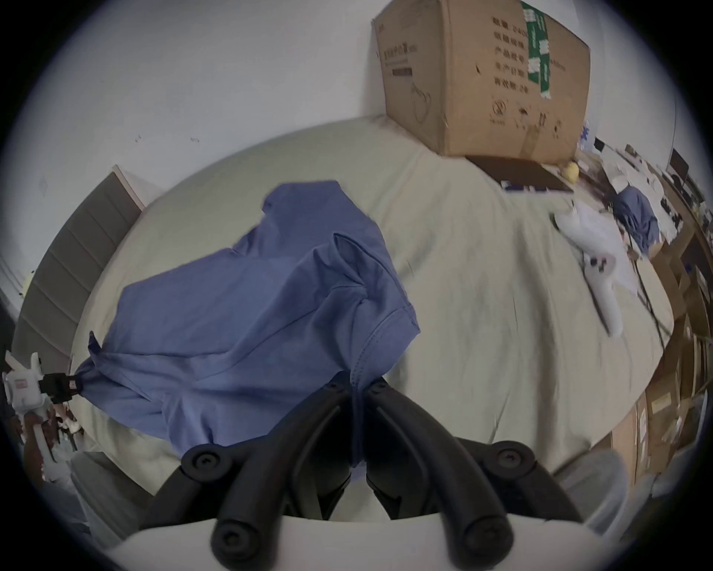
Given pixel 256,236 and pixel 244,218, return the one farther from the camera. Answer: pixel 244,218
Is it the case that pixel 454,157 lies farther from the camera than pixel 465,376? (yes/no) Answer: Yes.
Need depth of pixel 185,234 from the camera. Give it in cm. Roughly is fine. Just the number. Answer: 38
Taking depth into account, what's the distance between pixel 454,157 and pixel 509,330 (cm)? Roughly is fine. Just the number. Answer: 40
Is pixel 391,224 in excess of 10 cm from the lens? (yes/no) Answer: Yes.
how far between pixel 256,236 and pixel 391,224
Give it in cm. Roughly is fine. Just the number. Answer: 20
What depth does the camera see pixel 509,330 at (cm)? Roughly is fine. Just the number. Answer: 17
